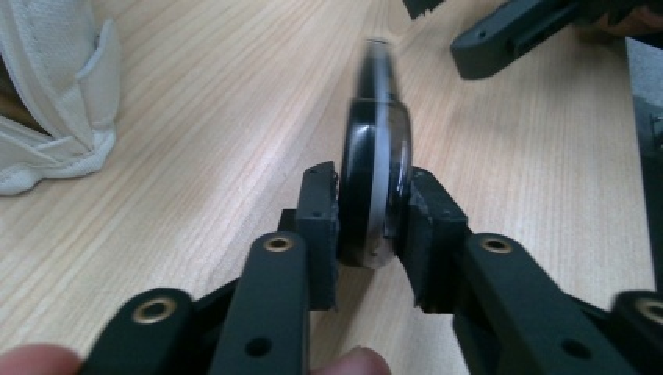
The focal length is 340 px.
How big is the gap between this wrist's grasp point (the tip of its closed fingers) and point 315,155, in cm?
3.3

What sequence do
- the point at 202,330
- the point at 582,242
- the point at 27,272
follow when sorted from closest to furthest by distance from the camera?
the point at 202,330
the point at 27,272
the point at 582,242

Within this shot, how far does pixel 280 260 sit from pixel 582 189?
13.8cm

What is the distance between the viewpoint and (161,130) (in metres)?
0.134

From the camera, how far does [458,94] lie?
6.43 inches

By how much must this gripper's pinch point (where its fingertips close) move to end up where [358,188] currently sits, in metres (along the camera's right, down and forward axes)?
(-0.003, -0.002, -0.030)

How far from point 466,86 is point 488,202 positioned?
65 millimetres

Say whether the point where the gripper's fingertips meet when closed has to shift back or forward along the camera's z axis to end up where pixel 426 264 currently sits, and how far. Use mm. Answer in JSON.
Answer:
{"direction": "back", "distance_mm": 36}

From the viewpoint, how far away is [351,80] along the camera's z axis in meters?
0.160

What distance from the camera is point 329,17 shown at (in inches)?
7.25

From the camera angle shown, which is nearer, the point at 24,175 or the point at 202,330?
the point at 202,330

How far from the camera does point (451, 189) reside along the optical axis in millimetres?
134

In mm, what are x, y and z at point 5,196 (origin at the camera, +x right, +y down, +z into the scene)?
(-109, 3, 113)

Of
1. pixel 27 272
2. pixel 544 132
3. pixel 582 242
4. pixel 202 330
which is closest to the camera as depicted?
pixel 202 330

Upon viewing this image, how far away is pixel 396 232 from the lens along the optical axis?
0.283 feet

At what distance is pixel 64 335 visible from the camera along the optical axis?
0.309 feet

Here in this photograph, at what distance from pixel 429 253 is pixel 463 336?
1.8cm

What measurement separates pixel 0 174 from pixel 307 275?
108mm

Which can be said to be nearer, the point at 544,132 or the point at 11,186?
the point at 11,186

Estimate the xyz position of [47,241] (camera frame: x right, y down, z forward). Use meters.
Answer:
(-0.090, 0.017, 0.107)

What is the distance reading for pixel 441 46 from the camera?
0.182 meters

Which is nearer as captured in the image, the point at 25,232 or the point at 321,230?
the point at 321,230

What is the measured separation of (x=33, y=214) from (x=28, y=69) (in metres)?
0.053

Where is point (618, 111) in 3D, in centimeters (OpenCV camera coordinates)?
(14.5, -3.8, 17.0)

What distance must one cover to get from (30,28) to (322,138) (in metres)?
0.092

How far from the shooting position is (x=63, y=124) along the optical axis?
10.0 centimetres

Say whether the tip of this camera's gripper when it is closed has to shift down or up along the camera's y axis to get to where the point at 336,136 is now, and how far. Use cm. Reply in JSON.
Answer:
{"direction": "up", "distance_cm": 2.3}
